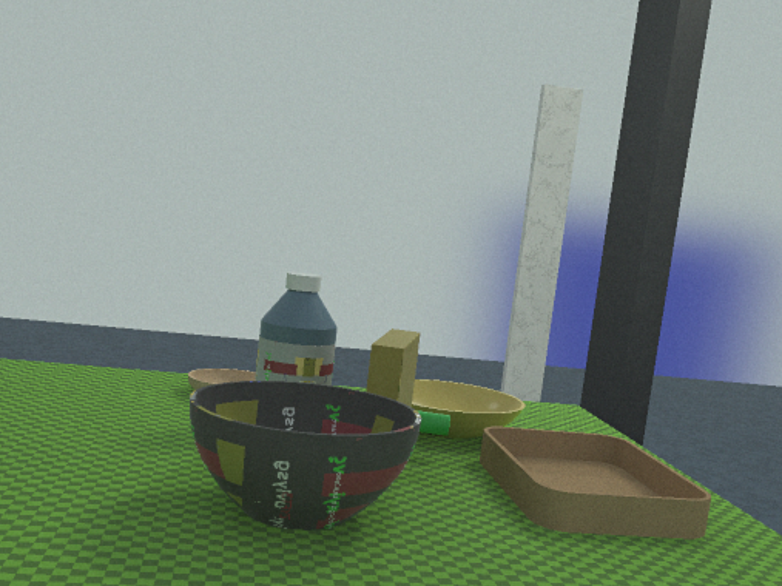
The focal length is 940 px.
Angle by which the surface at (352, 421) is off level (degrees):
73
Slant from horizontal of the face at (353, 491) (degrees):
60
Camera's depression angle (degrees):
5
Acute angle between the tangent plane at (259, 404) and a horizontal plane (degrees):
78
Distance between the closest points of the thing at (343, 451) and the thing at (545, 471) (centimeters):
10
